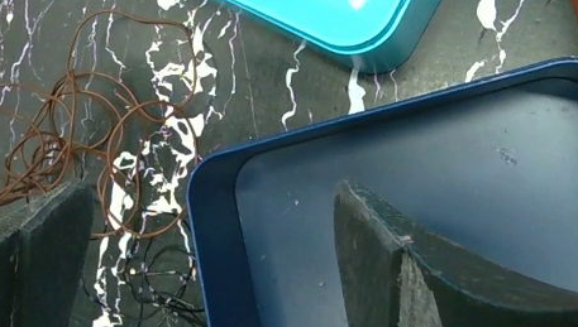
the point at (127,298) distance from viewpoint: 13.2 inches
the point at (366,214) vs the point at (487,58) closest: The point at (366,214)
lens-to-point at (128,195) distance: 13.2 inches
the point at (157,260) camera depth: 12.9 inches
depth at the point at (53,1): 14.2 inches
